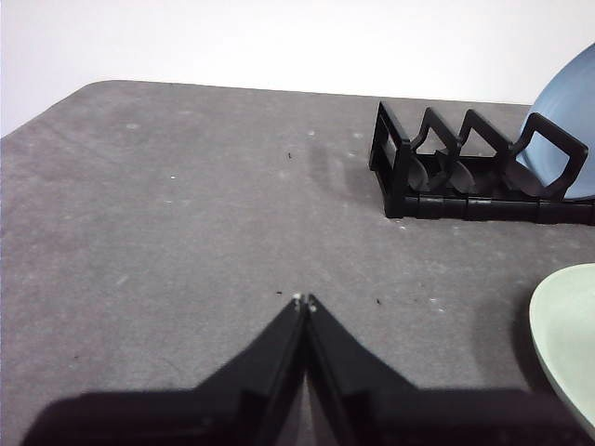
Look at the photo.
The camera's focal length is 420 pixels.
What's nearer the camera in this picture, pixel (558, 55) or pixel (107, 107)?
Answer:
pixel (107, 107)
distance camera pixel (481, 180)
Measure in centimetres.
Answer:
approximately 45.8 cm
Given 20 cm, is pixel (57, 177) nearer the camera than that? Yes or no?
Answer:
no
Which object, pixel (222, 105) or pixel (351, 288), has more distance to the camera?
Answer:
pixel (222, 105)
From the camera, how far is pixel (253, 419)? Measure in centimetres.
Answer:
approximately 6.3 cm
